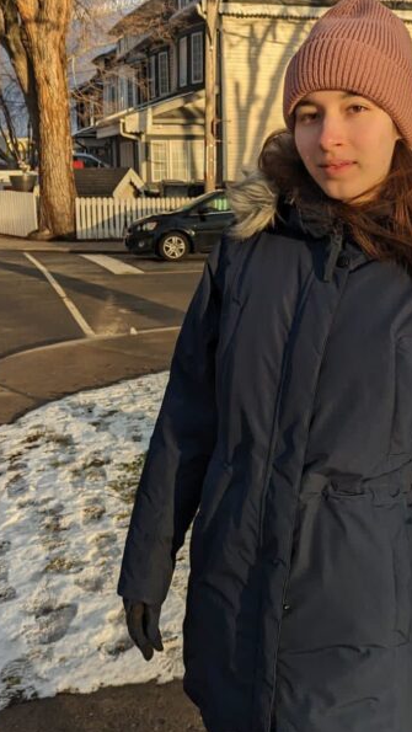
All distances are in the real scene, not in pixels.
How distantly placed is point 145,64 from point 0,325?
29.2m

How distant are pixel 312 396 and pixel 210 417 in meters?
0.33

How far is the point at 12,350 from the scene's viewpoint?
8.89 metres

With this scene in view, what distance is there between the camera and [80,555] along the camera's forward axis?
12.6ft

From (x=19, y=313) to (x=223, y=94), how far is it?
16.8m

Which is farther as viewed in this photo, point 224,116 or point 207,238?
point 224,116

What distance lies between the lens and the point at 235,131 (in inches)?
1024

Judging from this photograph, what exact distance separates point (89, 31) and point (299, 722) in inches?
1190

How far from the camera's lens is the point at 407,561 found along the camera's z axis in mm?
1531

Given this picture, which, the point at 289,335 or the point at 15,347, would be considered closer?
the point at 289,335

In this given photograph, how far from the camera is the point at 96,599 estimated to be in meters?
3.44

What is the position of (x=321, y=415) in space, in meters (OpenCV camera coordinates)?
(0.21, 0.09, 1.51)

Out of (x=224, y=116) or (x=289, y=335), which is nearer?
(x=289, y=335)

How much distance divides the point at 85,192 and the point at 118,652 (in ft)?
81.8

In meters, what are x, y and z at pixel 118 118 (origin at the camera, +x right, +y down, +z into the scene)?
(-3.18, -9.02, 30.20)

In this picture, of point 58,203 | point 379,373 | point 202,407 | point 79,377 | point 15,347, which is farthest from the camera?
point 58,203

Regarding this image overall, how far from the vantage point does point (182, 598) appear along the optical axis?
136 inches

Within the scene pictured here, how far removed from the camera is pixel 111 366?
790 centimetres

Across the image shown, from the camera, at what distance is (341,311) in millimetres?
1530

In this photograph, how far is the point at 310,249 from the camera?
1.60 m

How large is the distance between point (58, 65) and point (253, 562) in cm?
1965

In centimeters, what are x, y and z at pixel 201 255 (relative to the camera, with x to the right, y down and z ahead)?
(-10, -229, 1715)

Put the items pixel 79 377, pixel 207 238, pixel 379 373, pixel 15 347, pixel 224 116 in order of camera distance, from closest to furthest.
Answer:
1. pixel 379 373
2. pixel 79 377
3. pixel 15 347
4. pixel 207 238
5. pixel 224 116
